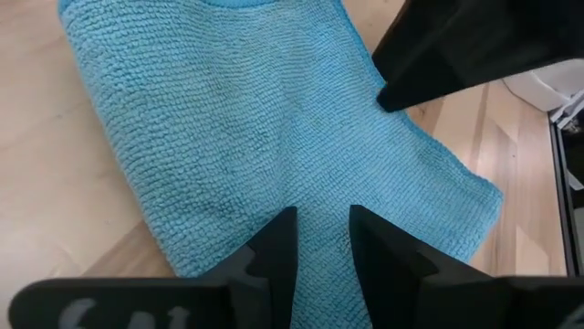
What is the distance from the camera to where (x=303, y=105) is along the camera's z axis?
0.135 metres

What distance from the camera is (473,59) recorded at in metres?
0.126

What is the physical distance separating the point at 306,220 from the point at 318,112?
52 millimetres

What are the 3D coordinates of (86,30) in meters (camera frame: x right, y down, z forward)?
(-0.063, -0.041, 0.088)

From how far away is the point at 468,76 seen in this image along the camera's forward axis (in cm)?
13.0

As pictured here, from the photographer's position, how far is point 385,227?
0.278 ft

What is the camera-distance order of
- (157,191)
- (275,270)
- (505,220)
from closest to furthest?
(275,270) < (157,191) < (505,220)

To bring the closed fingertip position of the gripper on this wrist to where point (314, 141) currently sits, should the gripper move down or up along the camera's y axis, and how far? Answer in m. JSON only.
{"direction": "up", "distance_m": 0.031}

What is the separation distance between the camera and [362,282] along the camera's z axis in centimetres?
9.0

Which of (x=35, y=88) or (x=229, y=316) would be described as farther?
(x=35, y=88)

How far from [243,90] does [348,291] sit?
0.087 metres

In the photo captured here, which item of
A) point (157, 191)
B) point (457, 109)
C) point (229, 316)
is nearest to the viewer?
point (229, 316)

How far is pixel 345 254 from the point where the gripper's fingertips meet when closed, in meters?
0.019

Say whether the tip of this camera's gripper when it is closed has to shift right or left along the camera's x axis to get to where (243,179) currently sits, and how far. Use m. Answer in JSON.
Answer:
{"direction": "left", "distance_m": 0.028}

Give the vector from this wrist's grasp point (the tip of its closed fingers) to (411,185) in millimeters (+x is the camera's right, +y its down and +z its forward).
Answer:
(49, -10, 38)

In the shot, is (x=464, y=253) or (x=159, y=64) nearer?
(x=159, y=64)

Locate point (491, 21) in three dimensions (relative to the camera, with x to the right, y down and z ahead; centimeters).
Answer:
(7.9, -5.9, 11.7)

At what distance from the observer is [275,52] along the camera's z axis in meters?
0.136

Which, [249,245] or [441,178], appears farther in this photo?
[441,178]

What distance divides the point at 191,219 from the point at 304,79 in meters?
0.083

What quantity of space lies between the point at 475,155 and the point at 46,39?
253 mm

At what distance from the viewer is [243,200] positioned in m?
0.103

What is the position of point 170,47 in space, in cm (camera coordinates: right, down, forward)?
(-4.3, -4.1, 10.1)

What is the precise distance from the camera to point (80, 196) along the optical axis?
0.283ft

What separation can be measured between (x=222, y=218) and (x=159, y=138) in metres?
0.032

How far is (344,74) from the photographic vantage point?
15.3cm

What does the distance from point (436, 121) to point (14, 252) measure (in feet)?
0.746
